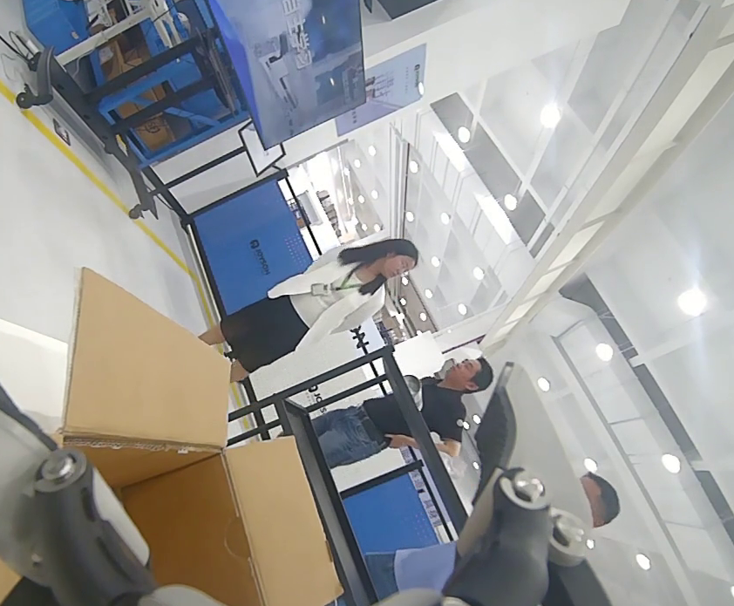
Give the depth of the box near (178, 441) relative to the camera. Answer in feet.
1.2 ft

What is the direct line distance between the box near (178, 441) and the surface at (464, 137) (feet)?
20.0 ft

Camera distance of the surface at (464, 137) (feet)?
19.3 ft

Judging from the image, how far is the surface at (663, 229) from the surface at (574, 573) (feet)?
20.1 ft

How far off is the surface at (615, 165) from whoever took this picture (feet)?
15.7 ft

